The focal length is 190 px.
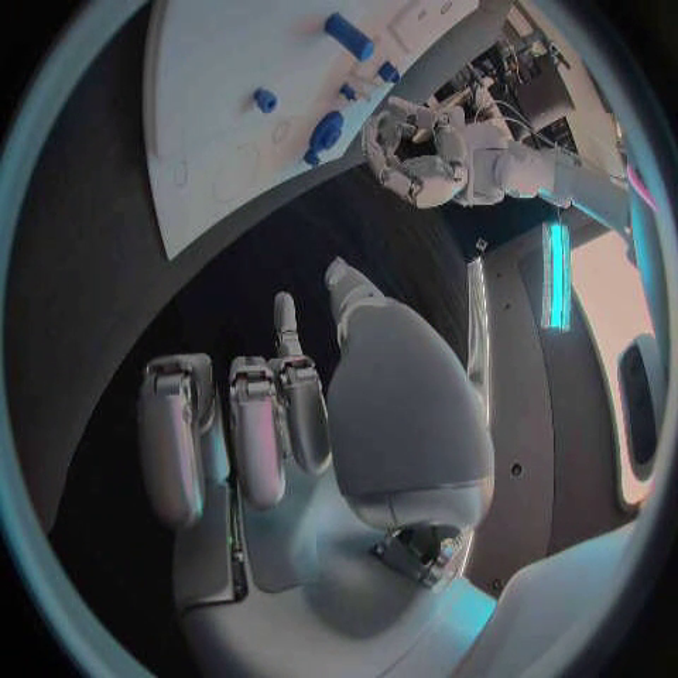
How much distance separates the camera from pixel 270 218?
0.341 metres

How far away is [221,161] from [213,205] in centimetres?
4.9

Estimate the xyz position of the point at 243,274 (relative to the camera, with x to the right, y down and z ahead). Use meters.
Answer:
(-0.158, -0.091, 0.305)

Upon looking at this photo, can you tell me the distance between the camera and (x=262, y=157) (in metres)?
0.170

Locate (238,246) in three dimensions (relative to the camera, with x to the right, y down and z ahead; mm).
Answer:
(-168, -130, 294)

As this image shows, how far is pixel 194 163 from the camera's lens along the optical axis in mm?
100

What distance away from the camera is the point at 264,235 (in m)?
0.334

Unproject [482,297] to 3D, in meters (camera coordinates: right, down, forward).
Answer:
(2.244, -0.506, 2.333)

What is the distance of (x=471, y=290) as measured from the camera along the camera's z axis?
2.544 meters

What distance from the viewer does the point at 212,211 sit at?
0.168 meters

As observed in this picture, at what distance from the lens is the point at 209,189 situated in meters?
0.140

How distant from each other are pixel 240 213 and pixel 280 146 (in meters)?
0.140

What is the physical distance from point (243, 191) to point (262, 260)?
0.144 m

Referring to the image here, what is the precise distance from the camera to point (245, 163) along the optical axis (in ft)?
0.507

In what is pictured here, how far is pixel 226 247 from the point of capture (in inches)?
11.00
